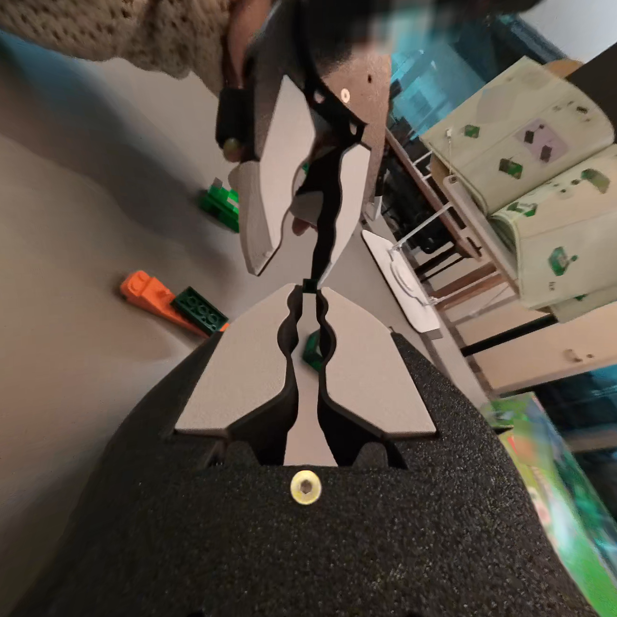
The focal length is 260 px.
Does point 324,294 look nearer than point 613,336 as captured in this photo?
Yes

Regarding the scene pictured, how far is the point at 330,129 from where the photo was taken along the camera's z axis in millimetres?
162

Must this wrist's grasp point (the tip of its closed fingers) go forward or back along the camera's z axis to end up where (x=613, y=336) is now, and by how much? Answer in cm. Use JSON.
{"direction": "forward", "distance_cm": 248.9}

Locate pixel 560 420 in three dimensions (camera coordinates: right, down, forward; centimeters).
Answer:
(283.4, 126.1, 290.7)

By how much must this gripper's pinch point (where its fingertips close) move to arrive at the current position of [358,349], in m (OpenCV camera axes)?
(0.017, 0.023, -0.057)

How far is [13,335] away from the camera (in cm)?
10.9

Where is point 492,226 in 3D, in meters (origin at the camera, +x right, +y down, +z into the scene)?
(0.292, -0.129, 0.410)

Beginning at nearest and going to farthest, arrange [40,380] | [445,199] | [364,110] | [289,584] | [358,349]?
[289,584] → [358,349] → [40,380] → [364,110] → [445,199]

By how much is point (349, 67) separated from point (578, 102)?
17.71 inches

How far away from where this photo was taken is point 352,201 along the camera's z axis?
0.171 m

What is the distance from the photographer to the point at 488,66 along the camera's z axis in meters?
3.475

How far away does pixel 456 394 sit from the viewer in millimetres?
72

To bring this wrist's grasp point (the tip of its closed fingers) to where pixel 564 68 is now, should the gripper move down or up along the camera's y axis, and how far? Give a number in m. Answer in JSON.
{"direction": "up", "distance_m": 0.346}

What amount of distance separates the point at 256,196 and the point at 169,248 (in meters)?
0.093

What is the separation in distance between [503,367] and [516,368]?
0.130 meters

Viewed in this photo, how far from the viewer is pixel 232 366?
0.080m

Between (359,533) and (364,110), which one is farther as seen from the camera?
(364,110)

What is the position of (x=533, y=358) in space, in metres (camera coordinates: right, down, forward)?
(2.627, 0.584, 3.025)

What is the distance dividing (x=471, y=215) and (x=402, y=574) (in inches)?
19.29

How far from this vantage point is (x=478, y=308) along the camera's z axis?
3349 millimetres

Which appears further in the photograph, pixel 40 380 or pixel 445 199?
pixel 445 199

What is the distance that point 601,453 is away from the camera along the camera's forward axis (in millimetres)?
2341

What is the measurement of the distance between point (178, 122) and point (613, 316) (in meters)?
4.029

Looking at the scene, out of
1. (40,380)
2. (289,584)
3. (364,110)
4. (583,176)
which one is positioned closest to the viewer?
(289,584)

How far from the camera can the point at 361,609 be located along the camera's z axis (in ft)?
0.120

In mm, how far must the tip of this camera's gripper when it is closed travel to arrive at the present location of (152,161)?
185
